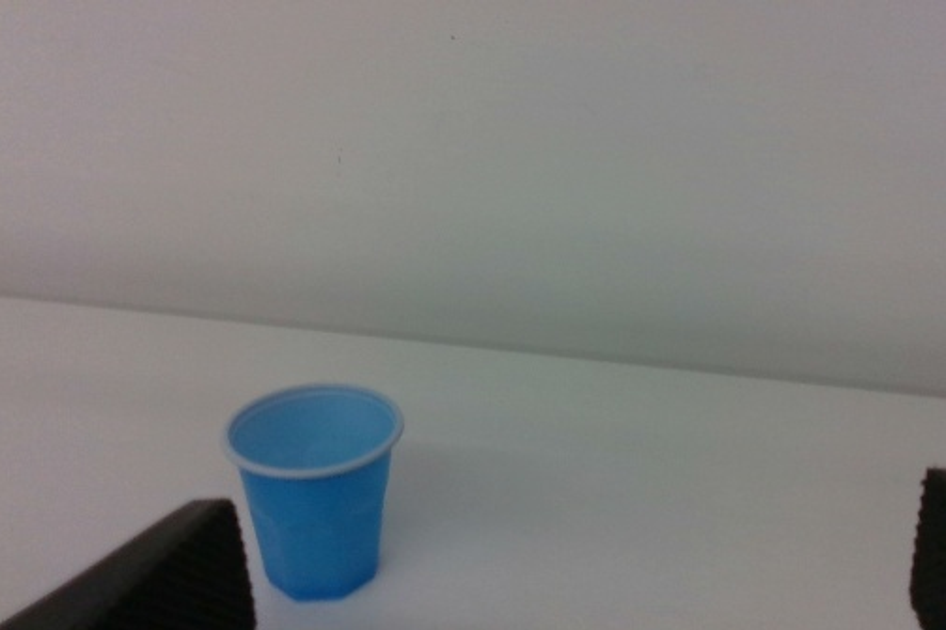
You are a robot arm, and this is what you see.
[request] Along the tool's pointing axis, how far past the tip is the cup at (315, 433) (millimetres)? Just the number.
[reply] 247
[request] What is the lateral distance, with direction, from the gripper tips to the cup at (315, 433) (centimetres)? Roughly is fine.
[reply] left 12
